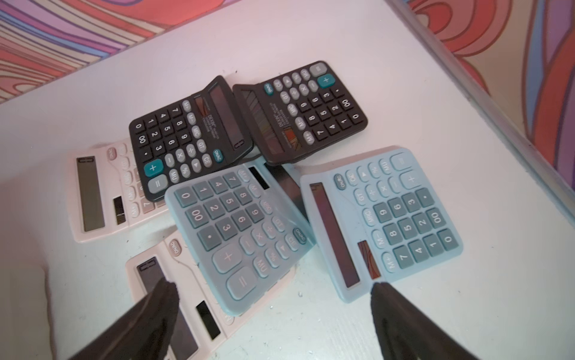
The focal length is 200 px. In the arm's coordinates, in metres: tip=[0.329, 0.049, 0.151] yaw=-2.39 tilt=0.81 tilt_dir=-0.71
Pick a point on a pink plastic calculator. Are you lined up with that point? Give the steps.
Pink plastic calculator: at (174, 249)
Going straight down, the gripper lands at: (293, 272)
Gap right in the picture ~ -0.134 m
Gap up in the picture ~ 0.022 m
Picture right, in the arm's axes = (cos(yaw), sin(yaw)) = (cos(-2.39), sin(-2.39)) = (-0.731, -0.683)
Picture up, in the arm's axes = (-sin(yaw), cos(yaw)) = (0.683, -0.731)
Move = gap right * picture right + gap up * picture up = -0.134 * (-0.731, -0.683) + 0.022 * (0.683, -0.731) = (0.113, 0.075) m
Target = tip + move = (0.329, 0.049) + (0.113, 0.075) = (0.442, 0.124) m
Distance to move = sqrt(0.113**2 + 0.075**2) = 0.136 m
Lined up (within 0.02 m)? 0.136 >= 0.02, so no
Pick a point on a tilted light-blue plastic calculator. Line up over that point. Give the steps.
Tilted light-blue plastic calculator: at (236, 230)
Going straight down, the gripper lands at: (293, 272)
Gap right in the picture ~ -0.049 m
Gap up in the picture ~ 0.037 m
Picture right, in the arm's axes = (cos(yaw), sin(yaw)) = (cos(-2.39), sin(-2.39)) = (-0.731, -0.683)
Picture up, in the arm's axes = (-sin(yaw), cos(yaw)) = (0.683, -0.731)
Move = gap right * picture right + gap up * picture up = -0.049 * (-0.731, -0.683) + 0.037 * (0.683, -0.731) = (0.061, 0.006) m
Target = tip + move = (0.329, 0.049) + (0.061, 0.006) = (0.390, 0.055) m
Distance to move = sqrt(0.061**2 + 0.006**2) = 0.061 m
Lined up before moving (within 0.02 m)? 0.061 >= 0.02, so no
